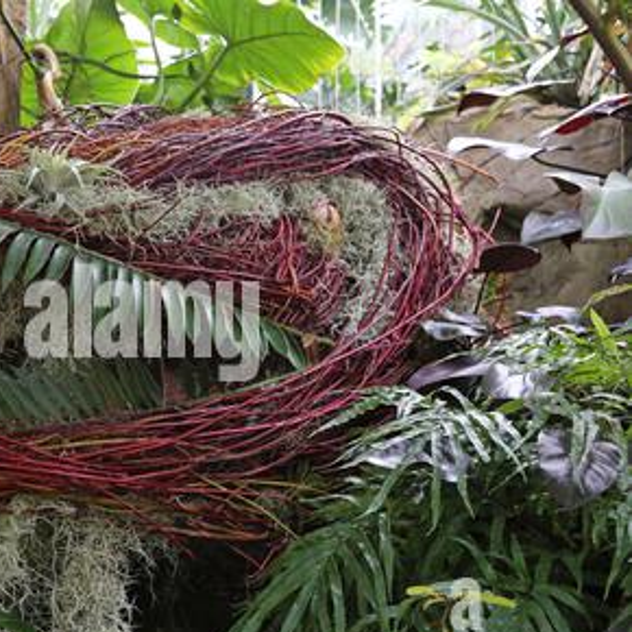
From the camera's point of view, is the hanging gray moss at (x=18, y=565) more than 5.5 meters away?
no
How far is the purple-tinted leaf at (x=497, y=147) from where the picture was taken?
In this image, the depth of the purple-tinted leaf at (x=497, y=147) is roughly 3.58 meters.
If you measured straight from the philodendron leaf at (x=580, y=471) to the red woven branch sculpture at (x=299, y=293) with a ruler, what would you get?
distance from the philodendron leaf at (x=580, y=471) to the red woven branch sculpture at (x=299, y=293) is roughly 0.67 meters
How much farther into the scene does the surface at (x=286, y=208) lie than the philodendron leaf at (x=580, y=471)?
The camera's distance to the surface at (x=286, y=208) is greater than its distance to the philodendron leaf at (x=580, y=471) by 0.45 meters.
Along the viewing direction, how far away is the red woven branch sculpture?
From the viewpoint of this photo, the red woven branch sculpture is 3.06 meters away.
What's the camera's distance to the surface at (x=42, y=450)?
As far as I can tell, the surface at (x=42, y=450) is 2.88 meters from the camera.
